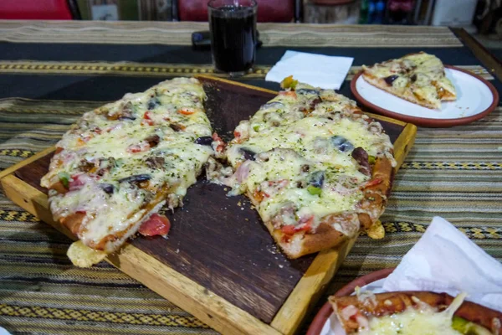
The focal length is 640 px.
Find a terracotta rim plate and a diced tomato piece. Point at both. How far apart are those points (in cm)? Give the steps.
Terracotta rim plate: pixel (449, 112), depth ≈ 93.6 cm
Diced tomato piece: pixel (156, 225), depth ≈ 71.5 cm
Offset in the image plane ≈ 41.9 cm
Depth offset = 93.6 − 71.5 = 22.1 cm
Straight-line distance = √(offset in the image plane² + depth offset²) = √(41.9² + 22.1²) = 47.4 cm
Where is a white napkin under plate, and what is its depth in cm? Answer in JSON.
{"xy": [311, 69], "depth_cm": 108.4}
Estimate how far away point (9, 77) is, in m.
1.12
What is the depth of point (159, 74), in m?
1.11
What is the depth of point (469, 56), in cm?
114.8
